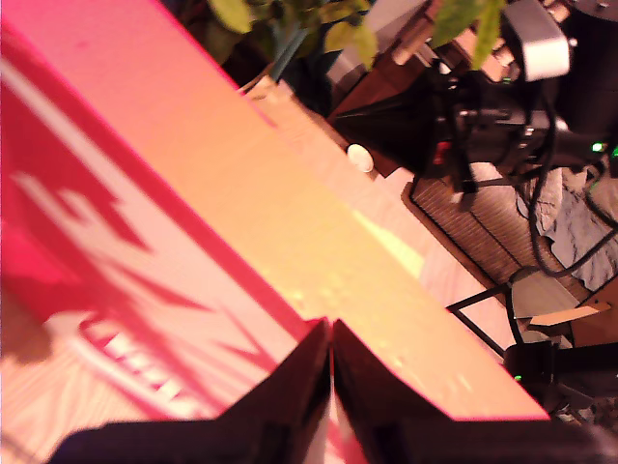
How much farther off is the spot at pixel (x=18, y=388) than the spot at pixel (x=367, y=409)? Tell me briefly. 26.2 centimetres.
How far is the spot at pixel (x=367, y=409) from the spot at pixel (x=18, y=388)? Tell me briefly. ~36.9 centimetres
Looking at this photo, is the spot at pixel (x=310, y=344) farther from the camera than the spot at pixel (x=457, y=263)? No
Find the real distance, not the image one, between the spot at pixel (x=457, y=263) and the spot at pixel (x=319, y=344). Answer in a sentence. That's roughly 233.1 centimetres.
